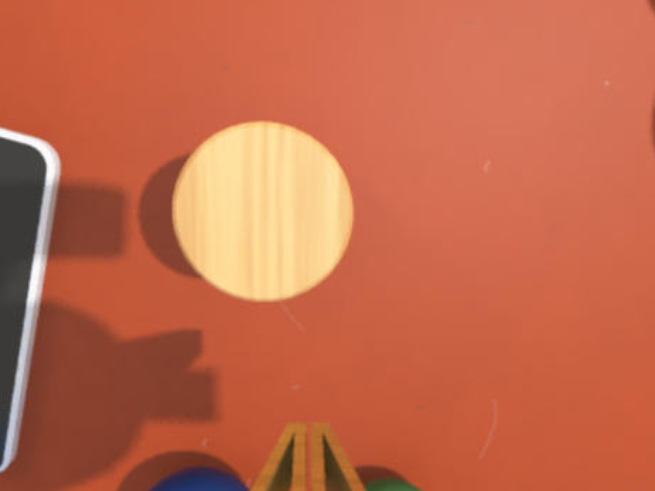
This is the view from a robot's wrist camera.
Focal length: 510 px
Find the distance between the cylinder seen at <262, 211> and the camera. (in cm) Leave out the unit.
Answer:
13.5
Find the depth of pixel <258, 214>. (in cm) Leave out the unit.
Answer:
13.5
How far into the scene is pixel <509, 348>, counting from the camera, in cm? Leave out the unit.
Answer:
22.0
